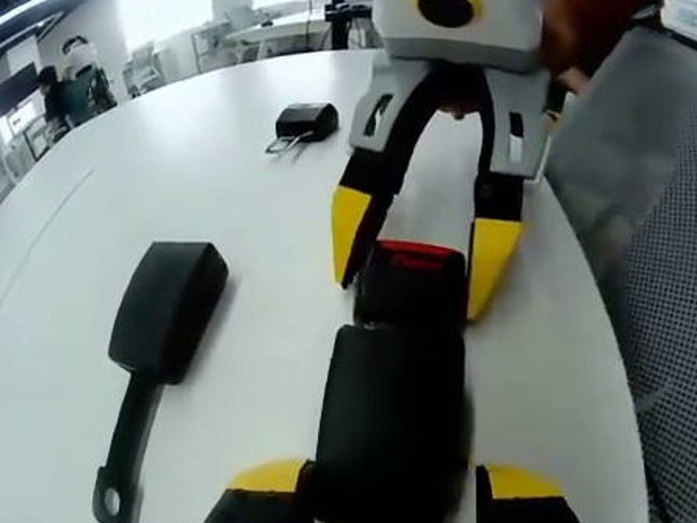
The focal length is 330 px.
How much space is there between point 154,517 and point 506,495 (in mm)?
148

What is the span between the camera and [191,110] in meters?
0.436

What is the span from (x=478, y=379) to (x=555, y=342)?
0.163 ft

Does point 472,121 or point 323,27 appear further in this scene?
point 323,27

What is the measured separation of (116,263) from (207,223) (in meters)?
0.082

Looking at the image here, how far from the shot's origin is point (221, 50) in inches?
149.34

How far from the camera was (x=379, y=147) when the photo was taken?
0.158 metres

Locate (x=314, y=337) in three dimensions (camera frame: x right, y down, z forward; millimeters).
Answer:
(-17, 36, 157)

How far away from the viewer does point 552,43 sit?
127 millimetres

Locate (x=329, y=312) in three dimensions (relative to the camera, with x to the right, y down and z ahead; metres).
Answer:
(-0.010, 0.025, 0.166)

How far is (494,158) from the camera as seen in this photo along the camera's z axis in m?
0.135

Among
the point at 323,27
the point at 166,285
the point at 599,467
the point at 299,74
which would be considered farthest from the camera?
the point at 323,27

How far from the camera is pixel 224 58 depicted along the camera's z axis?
3.878m

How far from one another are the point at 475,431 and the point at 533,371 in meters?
0.043

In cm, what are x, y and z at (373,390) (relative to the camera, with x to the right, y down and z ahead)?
(0.8, 4.4, 10.8)

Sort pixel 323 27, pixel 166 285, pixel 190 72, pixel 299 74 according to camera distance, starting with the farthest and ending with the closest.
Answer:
pixel 190 72 → pixel 323 27 → pixel 299 74 → pixel 166 285

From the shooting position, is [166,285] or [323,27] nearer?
[166,285]

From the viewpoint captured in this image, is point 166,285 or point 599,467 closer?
point 599,467

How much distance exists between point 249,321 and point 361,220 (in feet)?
0.251

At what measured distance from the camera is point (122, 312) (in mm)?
143

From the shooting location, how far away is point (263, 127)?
332 millimetres

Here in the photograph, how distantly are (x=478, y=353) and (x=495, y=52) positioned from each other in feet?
0.466

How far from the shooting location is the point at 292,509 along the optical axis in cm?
6.8
